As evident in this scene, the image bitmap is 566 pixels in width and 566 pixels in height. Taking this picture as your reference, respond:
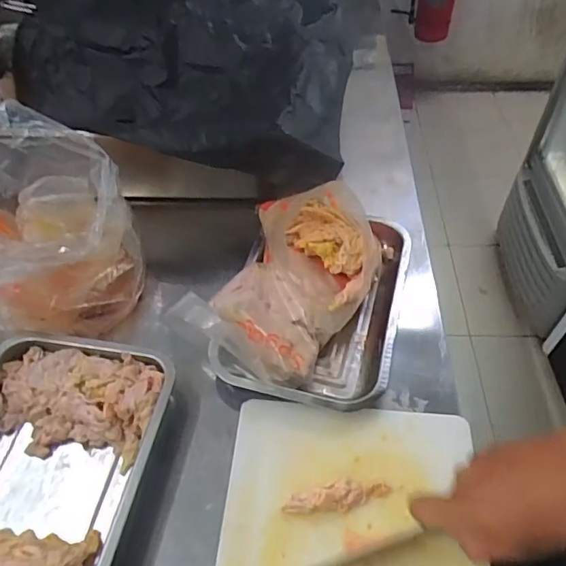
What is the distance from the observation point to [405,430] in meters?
0.53

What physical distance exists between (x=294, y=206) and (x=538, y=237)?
3.907ft

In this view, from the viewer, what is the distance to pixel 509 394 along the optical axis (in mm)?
1568

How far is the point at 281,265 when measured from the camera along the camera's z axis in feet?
2.01

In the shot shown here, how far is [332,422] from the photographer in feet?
1.77

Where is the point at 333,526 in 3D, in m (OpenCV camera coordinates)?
(0.047, 0.229, 0.473)

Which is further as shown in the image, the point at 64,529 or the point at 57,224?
the point at 57,224

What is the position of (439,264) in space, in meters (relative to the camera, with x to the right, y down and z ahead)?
(0.582, -0.067, 1.862)

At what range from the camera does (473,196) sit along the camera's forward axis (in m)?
2.07

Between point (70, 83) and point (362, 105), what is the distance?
0.53m

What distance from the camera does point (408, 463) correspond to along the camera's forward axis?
50.7cm

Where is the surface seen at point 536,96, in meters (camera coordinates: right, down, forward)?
(1.251, -0.919, 2.477)

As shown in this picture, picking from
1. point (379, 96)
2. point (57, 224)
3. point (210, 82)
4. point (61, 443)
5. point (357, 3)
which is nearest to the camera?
point (61, 443)

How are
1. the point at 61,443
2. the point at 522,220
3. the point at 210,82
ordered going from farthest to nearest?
the point at 522,220 > the point at 210,82 > the point at 61,443

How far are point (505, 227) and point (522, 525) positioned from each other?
1.59 meters

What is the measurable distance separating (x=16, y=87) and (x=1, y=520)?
710mm

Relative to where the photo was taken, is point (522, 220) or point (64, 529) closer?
point (64, 529)

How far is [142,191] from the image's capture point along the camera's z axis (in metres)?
0.78

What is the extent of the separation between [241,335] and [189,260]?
361mm

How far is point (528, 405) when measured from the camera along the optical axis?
1548 mm

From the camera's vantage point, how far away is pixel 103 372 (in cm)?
55.8

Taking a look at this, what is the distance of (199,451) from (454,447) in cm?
27.0

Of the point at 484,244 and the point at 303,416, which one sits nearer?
the point at 303,416
